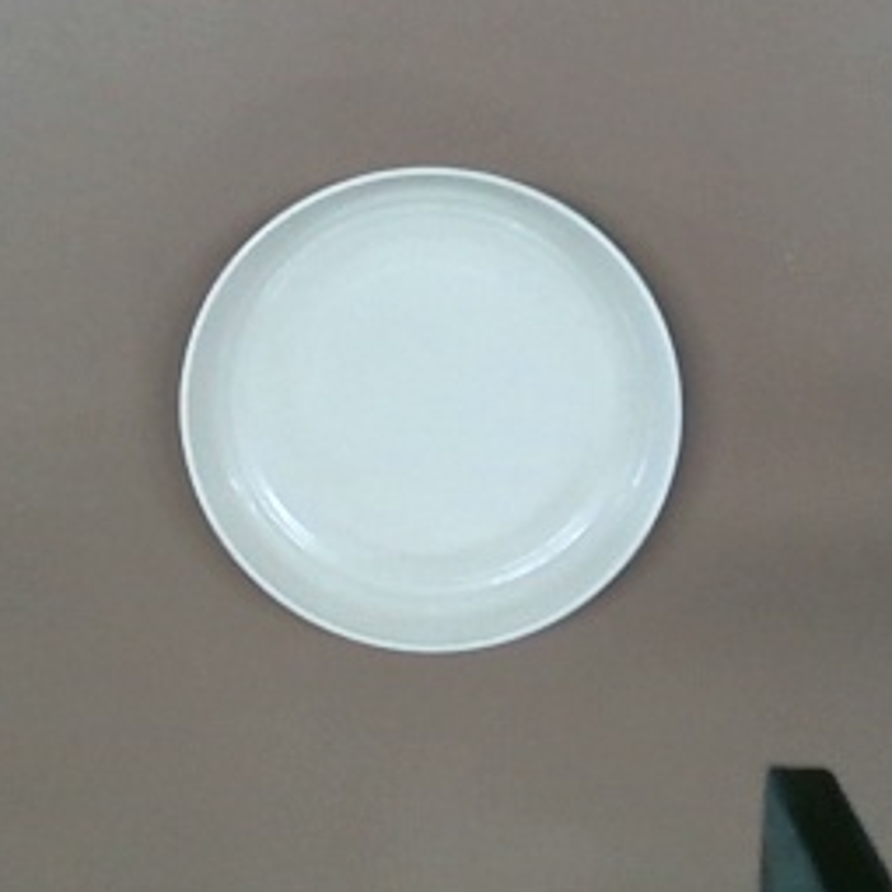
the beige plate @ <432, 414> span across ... 0.200 metres
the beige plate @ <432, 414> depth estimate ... 0.556 metres
